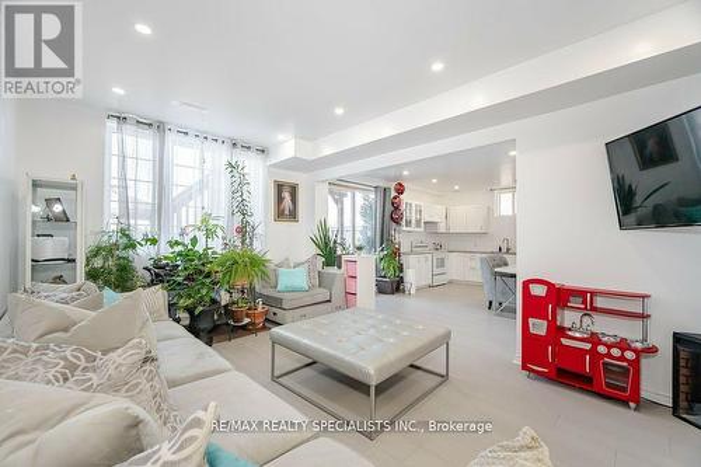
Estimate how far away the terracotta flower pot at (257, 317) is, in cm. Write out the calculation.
Endpoints: (256, 305), (256, 330)
True size ≈ 32.5 cm
Apparent size = 330 - 305 = 25 px
Focal length ≈ 290 px
Distance = focal length · true size / apparent size = 290 · 32.5 / 25 = 377.0 cm
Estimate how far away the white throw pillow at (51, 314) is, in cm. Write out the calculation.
Endpoints: (9, 296), (91, 316)
True size ≈ 35.4 cm
Apparent size = √((91 - 9)² + (316 - 296)²) = 84 px
Distance = focal length · true size / apparent size = 290 · 35.4 / 84 = 122.2 cm
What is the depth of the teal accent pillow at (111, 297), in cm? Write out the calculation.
Endpoints: (102, 297), (121, 297)
True size ≈ 14.1 cm
Apparent size = 121 - 102 = 19 px
Distance = focal length · true size / apparent size = 290 · 14.1 / 19 = 215.2 cm
